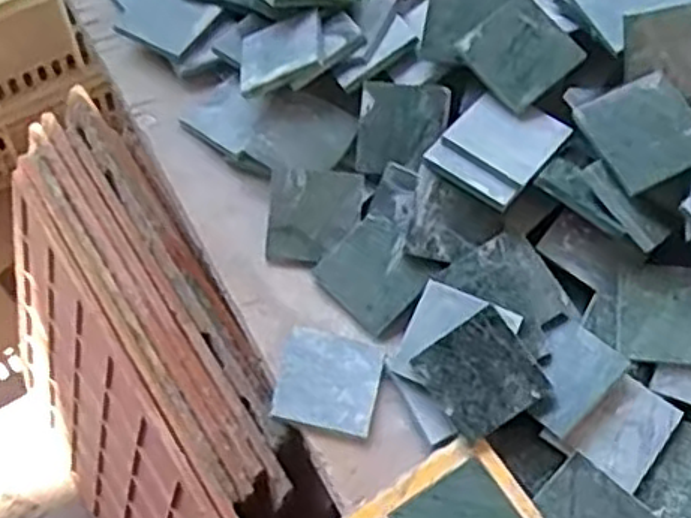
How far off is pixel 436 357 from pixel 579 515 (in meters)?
0.096

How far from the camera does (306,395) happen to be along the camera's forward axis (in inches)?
16.14

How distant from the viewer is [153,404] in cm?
56.6

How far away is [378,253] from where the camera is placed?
0.435 metres

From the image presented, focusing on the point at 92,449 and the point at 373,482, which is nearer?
the point at 373,482

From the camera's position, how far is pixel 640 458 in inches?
15.14

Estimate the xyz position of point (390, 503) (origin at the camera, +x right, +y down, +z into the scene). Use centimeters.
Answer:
(2.1, 11.3, 38.3)

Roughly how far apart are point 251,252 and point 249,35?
0.434 feet

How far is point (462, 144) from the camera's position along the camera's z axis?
0.418 meters

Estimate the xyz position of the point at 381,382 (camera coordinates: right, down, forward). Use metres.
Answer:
(0.018, 0.062, 0.416)

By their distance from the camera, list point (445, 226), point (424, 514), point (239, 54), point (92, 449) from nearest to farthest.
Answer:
point (424, 514) < point (445, 226) < point (239, 54) < point (92, 449)

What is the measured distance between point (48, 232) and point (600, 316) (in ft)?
1.327

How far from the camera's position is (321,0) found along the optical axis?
1.547 feet

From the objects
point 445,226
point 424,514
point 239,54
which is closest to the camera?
point 424,514

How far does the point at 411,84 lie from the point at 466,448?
0.193 metres

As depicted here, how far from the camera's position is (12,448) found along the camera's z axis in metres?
0.841

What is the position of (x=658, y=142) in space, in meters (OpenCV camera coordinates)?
(0.150, -0.055, 0.399)

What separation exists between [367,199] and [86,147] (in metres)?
0.273

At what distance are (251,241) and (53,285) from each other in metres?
0.261

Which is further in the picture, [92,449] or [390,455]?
[92,449]

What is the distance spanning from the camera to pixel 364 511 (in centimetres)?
38.3

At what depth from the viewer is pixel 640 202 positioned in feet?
1.295

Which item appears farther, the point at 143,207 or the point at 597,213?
the point at 143,207
